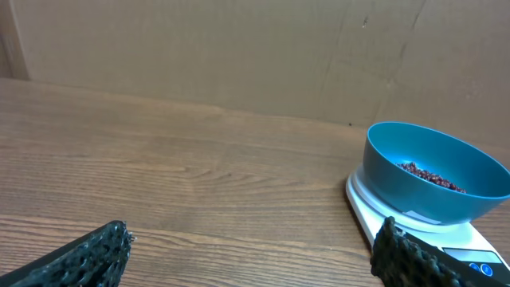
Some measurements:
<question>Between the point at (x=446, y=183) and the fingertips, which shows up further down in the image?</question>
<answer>the fingertips</answer>
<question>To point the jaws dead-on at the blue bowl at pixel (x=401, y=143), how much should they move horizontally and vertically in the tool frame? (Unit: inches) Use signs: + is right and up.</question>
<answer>[9.0, -4.1]</answer>
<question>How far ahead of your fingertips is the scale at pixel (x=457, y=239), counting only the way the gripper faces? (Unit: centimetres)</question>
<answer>15.9</answer>
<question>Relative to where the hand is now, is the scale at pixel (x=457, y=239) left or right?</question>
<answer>right</answer>
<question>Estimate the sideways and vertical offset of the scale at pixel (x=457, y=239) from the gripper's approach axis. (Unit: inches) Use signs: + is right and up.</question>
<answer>[9.7, -6.7]</answer>
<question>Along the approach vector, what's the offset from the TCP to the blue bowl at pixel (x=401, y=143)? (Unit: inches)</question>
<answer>11.6</answer>
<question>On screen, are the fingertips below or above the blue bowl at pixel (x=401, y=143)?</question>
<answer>below</answer>
